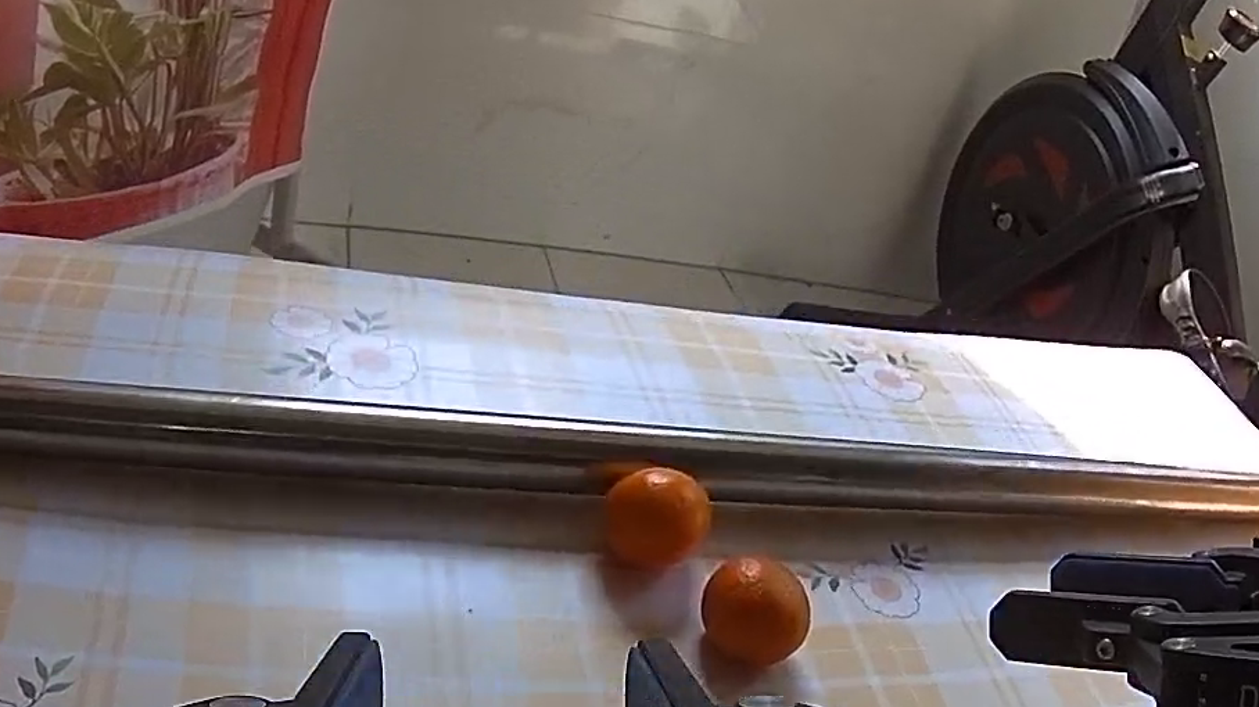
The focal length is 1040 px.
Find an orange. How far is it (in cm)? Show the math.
Pixel: (752, 599)
Endpoints: (745, 663), (766, 559)
Apparent span = √((766 - 745)² + (663 - 559)²) = 106 px
True span ≈ 3.5 cm
Distance from the camera = focal length × true span / apparent span = 1040 × 3.5 / 106 = 34.3 cm
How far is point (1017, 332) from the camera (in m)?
1.321
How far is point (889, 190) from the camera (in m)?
1.595
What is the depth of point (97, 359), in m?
0.399
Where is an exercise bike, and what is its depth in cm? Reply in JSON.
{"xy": [1083, 211], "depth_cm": 117.4}
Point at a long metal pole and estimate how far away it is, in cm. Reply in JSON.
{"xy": [197, 430], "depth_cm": 34.9}
